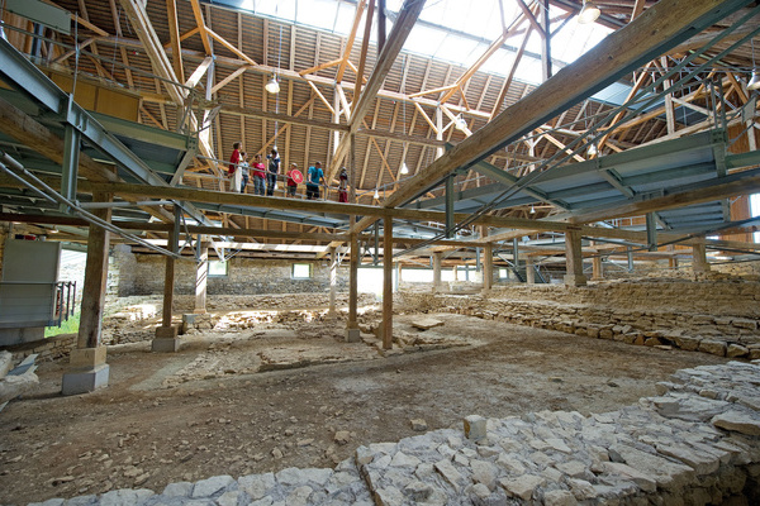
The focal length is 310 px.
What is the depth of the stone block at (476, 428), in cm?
303.3
